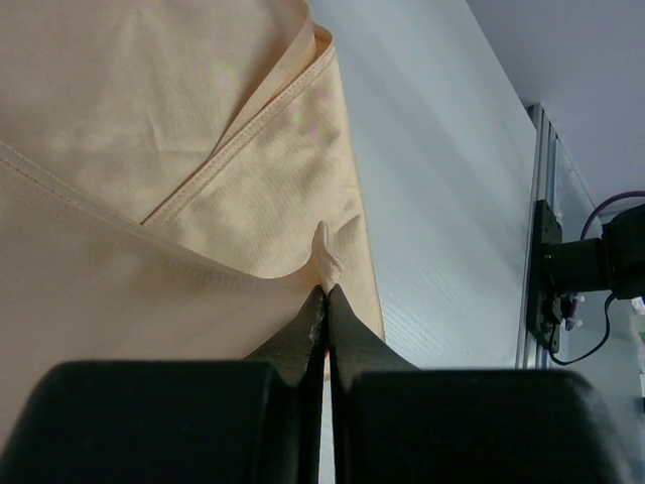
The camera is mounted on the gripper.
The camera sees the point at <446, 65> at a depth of 42.6 cm.
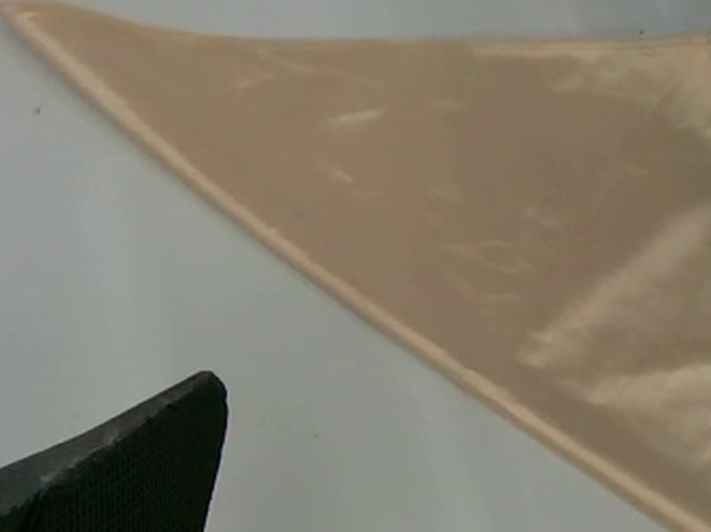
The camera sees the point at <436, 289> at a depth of 47.7 cm.
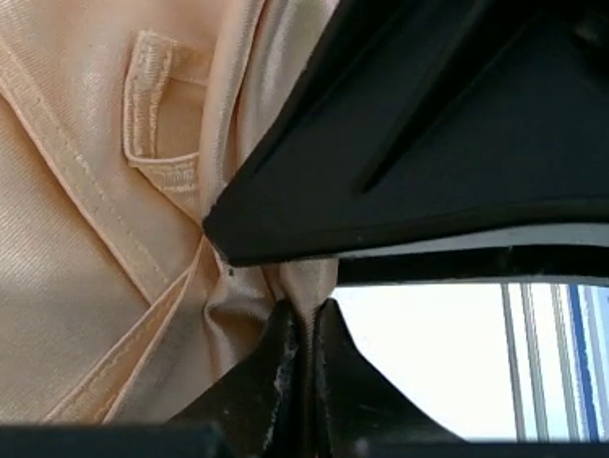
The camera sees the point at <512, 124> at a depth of 10.0 cm.
